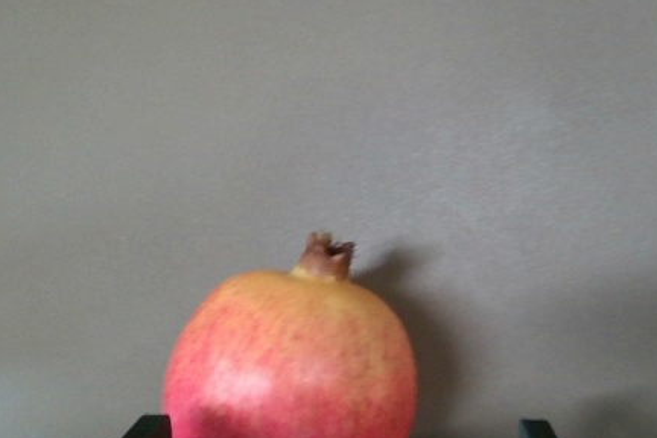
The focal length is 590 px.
**Question:** The gripper needs to line up with the red fruit located at x=291, y=390; what side-to-side move does that take?
**Answer:** Left: 1.4 cm.

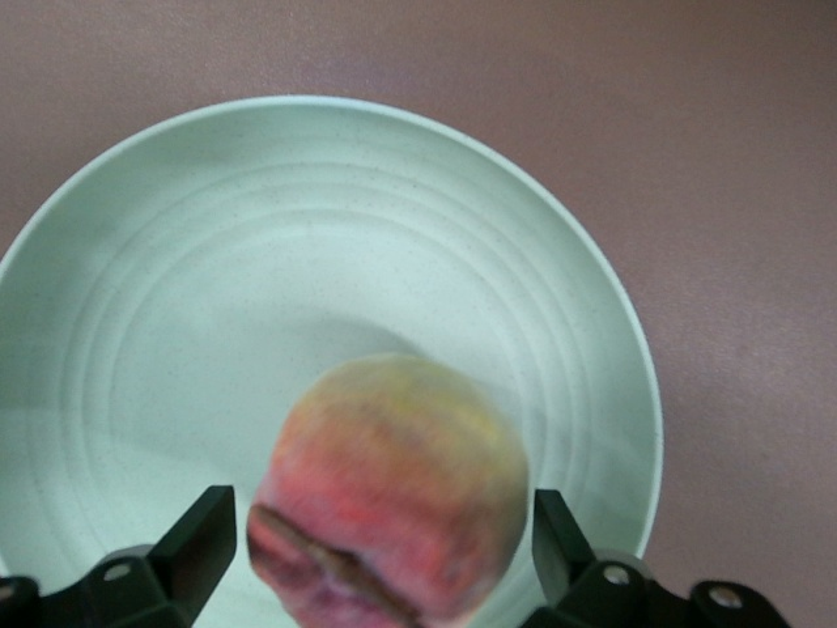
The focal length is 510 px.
**Question:** The gripper needs to line up with the pale green plate located at x=259, y=242; what side-to-side move does that take?
**Answer:** Left: 4.6 cm.

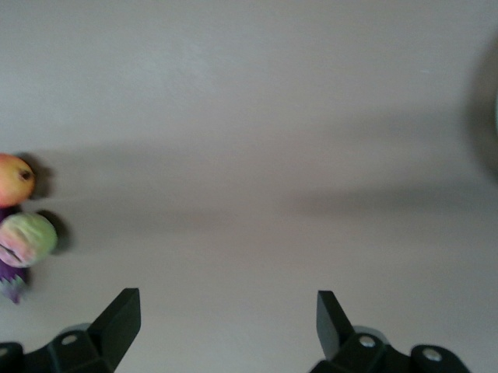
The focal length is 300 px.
**Question:** The gripper needs to line up with the fruit located at x=16, y=174; what side-to-side move does that take?
**Answer:** Left: 31.2 cm.

